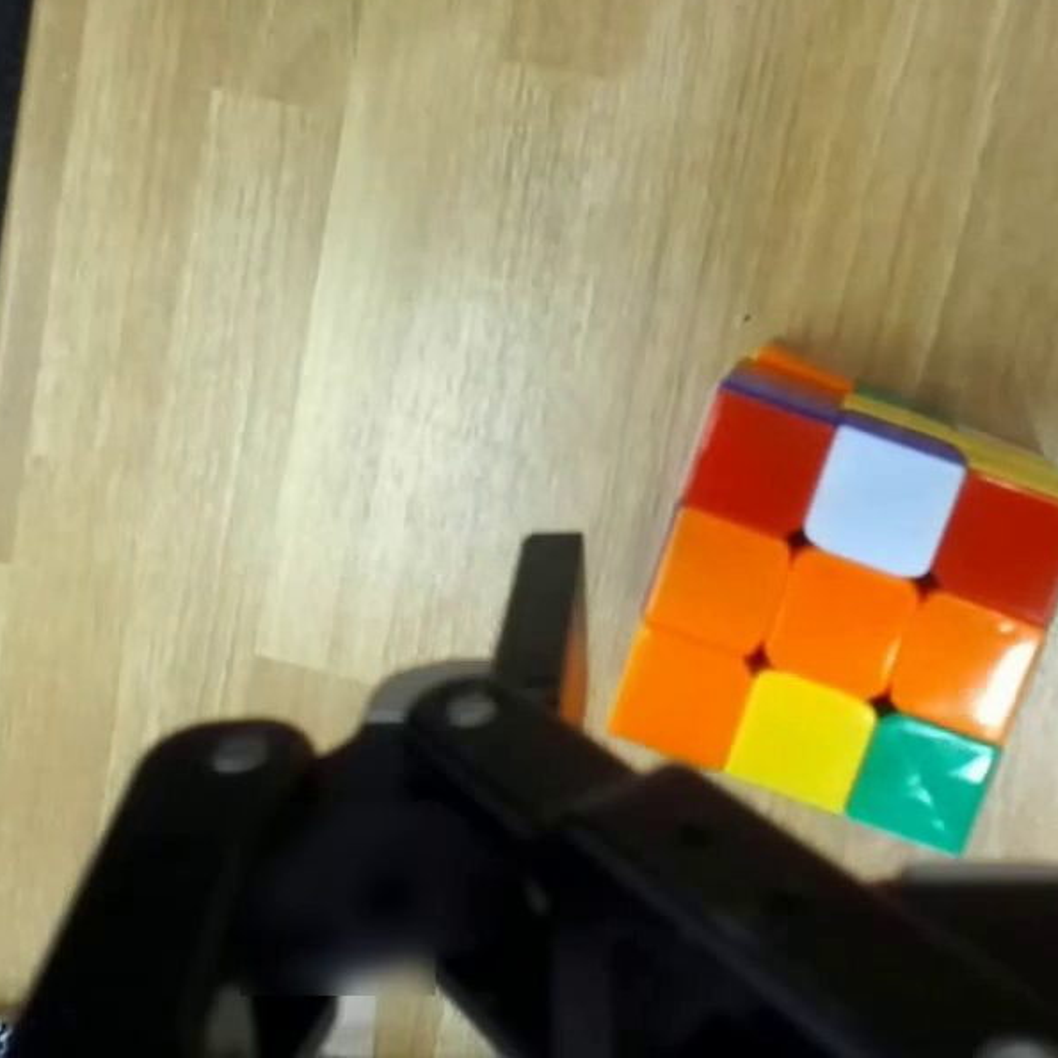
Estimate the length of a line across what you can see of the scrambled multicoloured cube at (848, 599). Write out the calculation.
True size ≈ 5.0 cm
Edge pixels: (671, 531), (1031, 669)
Size in pixels = √((1031 - 671)² + (669 - 531)²) = 386 px
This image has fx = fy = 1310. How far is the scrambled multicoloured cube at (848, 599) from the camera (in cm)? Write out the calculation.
Distance = focal length × true size / size in pixels = 1310 × 5.0 / 386 = 17.0 cm
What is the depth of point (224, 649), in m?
0.253
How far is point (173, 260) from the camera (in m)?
0.243
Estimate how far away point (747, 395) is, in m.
0.172
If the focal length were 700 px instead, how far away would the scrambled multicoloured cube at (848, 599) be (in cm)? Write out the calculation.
Distance = focal length × true size / size in pixels = 700 × 5.0 / 386 = 9.1 cm
